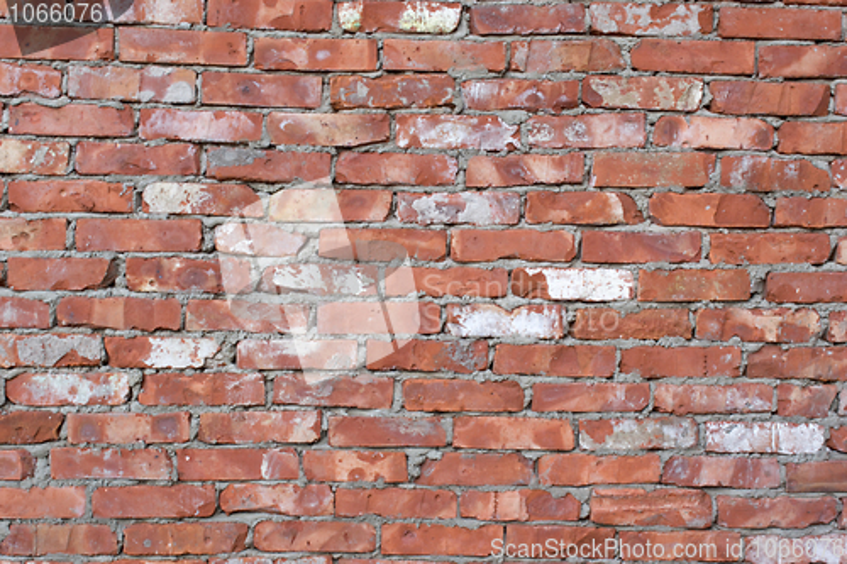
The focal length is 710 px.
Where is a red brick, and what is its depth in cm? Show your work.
Pixel: (182, 46)
Endpoints: (119, 43), (246, 49)
Apparent span = √((246 − 119)² + (49 − 43)²) = 127 px
True span ≈ 21.5 cm
Depth = focal length × true span ÷ apparent span = 710 × 21.5 ÷ 127 = 120.2 cm
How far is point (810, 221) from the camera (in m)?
1.206
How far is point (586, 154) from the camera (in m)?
1.205
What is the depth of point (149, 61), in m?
1.191
